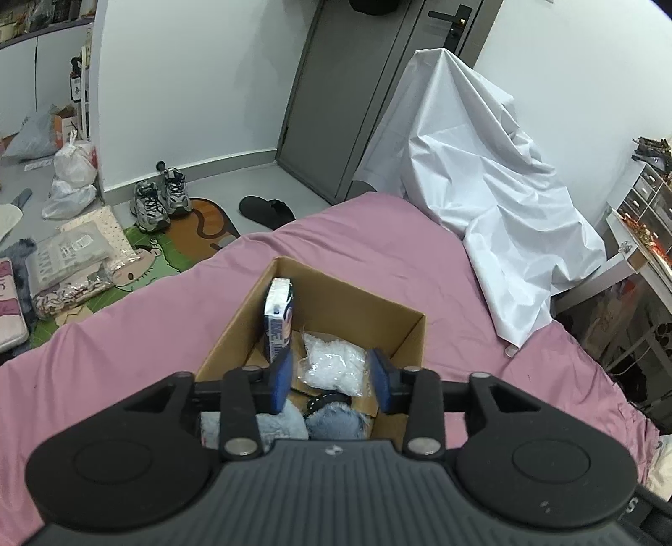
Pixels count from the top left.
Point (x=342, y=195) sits 133 cm from the camera.
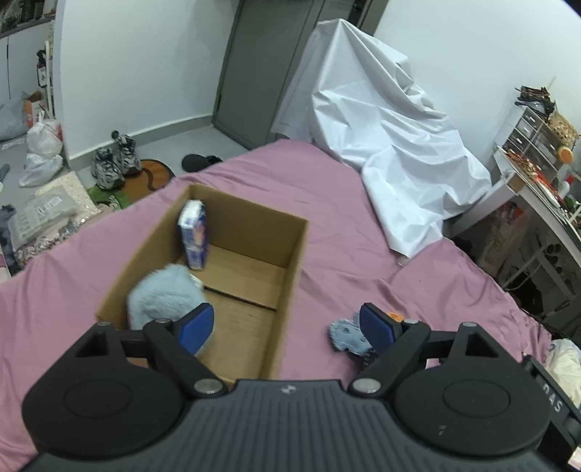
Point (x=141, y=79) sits 94 cm from the camera.
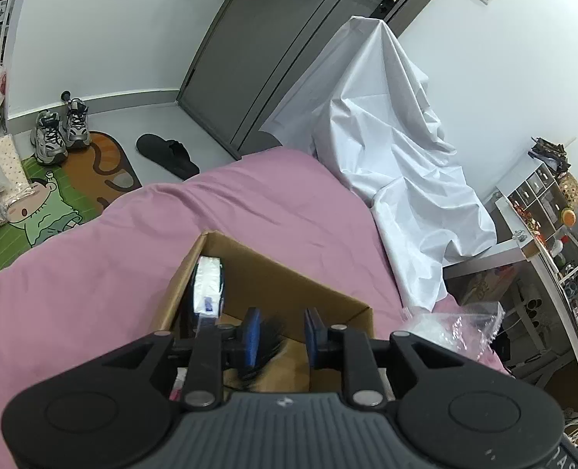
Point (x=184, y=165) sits 98 cm from the camera.
